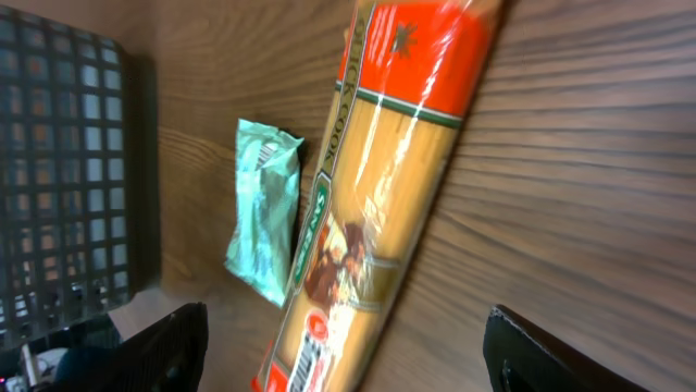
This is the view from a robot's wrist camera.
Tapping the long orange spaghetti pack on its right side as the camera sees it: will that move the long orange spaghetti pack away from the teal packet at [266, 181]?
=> no
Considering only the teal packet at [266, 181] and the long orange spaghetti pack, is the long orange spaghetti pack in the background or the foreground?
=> the foreground
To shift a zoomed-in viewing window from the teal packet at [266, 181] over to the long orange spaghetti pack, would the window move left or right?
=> right
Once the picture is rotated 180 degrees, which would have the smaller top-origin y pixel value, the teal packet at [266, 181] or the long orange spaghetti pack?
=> the teal packet
